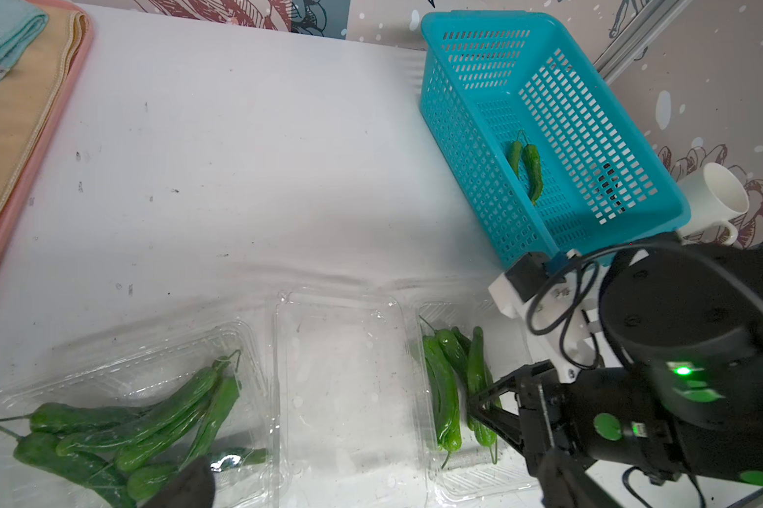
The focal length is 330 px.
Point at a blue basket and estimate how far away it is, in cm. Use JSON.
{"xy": [512, 78], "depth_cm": 54.8}
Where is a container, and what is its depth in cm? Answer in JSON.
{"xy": [351, 398], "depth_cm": 32.9}
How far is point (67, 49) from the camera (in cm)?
36.3
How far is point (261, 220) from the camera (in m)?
0.370
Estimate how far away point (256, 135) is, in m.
0.406
